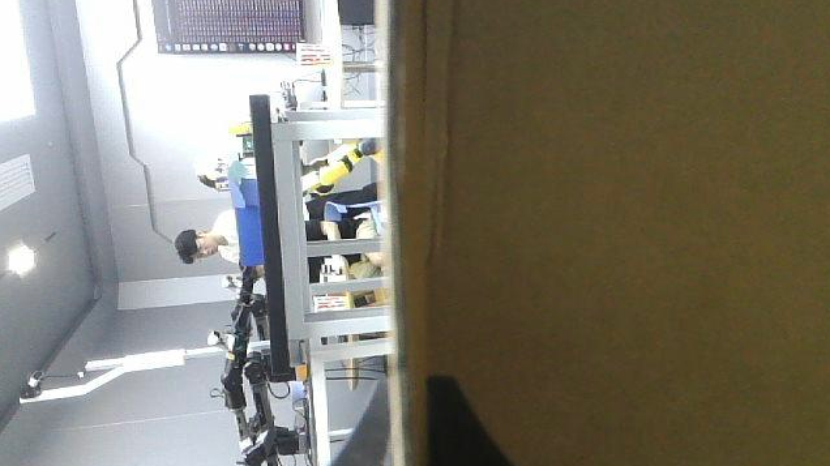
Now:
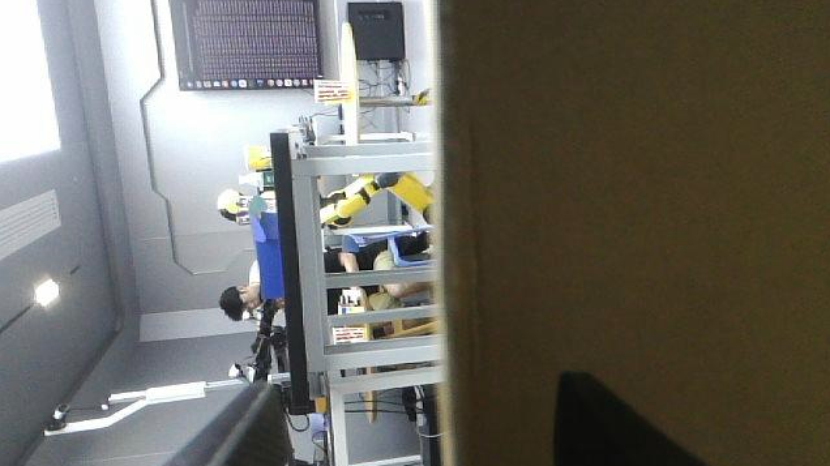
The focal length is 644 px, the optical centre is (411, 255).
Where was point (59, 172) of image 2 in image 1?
[33, 137]
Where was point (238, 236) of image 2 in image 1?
[217, 204]
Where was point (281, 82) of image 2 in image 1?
[262, 47]
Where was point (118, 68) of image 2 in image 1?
[93, 28]
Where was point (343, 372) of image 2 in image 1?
[324, 340]
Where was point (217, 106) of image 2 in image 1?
[196, 70]
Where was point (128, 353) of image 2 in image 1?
[106, 321]
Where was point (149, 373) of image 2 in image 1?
[127, 341]
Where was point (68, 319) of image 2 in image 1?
[44, 287]
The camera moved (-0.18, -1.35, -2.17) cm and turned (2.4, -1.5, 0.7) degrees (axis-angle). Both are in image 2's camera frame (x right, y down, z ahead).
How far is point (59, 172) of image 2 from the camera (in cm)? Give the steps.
Match in image 1: (33, 137)
Lens distortion: small
With the camera's turn undone = (33, 137) rotated by (-2.4, 1.5, -0.7) degrees = (56, 171)
Parallax in x = 56 − 59 = -3 px, too small to triangulate
Depth by eye ≈ 460.2 cm
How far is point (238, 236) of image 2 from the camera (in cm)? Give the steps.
Match in image 1: (217, 204)
Lens distortion: small
With the camera's turn undone = (217, 204) rotated by (-2.4, 1.5, -0.7) degrees = (235, 234)
Parallax in x = 235 − 238 = -3 px, too small to triangulate
Depth by eye ≈ 548.0 cm
